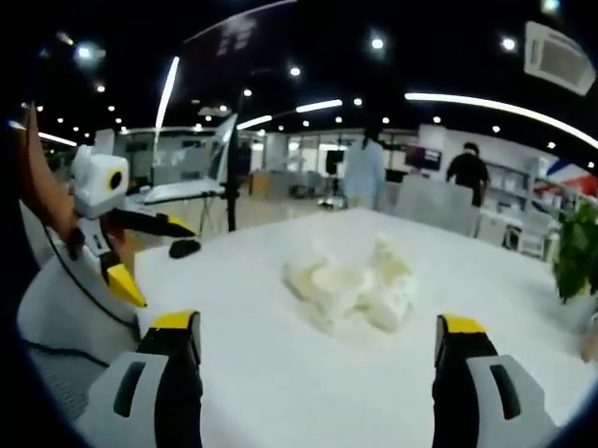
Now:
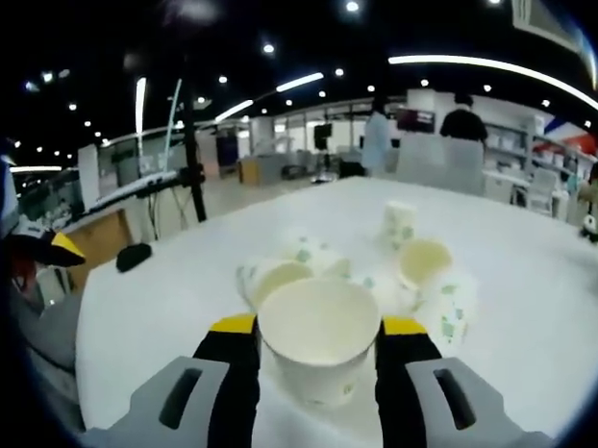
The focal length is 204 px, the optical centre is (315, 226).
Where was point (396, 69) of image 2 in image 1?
[411, 104]
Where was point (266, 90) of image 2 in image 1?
[286, 109]
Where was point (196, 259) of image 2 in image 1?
[242, 257]
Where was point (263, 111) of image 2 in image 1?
[280, 127]
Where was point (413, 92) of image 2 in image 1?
[425, 128]
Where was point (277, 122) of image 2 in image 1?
[291, 140]
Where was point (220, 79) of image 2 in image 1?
[245, 92]
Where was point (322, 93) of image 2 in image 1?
[339, 119]
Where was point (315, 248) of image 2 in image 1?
[333, 258]
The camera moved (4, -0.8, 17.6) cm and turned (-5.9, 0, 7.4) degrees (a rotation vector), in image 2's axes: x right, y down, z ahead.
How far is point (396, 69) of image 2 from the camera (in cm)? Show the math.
Same point in image 1: (411, 104)
Lens distortion: too large to triangulate
Depth by eye ≈ 322.0 cm
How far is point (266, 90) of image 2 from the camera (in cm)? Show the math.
Same point in image 1: (286, 109)
Lens distortion: too large to triangulate
Depth by eye ≈ 436.1 cm
